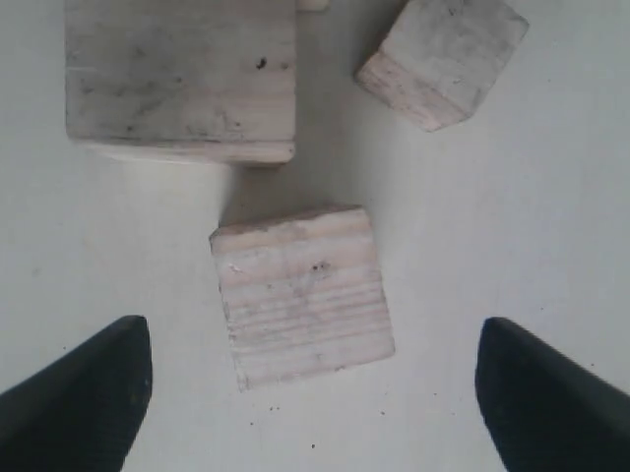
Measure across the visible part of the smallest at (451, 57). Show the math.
True size ≈ 4.0 cm
Endpoints: (396, 19), (492, 85)
Size in the image = sqrt((492 - 396)^2 + (85 - 19)^2) = 116 px
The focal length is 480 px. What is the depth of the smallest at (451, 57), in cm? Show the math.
Depth = focal length * true size / size in the image = 480 * 4.0 / 116 = 16.6 cm
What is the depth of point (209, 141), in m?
0.138
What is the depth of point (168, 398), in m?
0.193
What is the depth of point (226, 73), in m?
0.133
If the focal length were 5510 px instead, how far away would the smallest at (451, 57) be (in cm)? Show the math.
Depth = focal length * true size / size in the image = 5510 * 4.0 / 116 = 190.0 cm
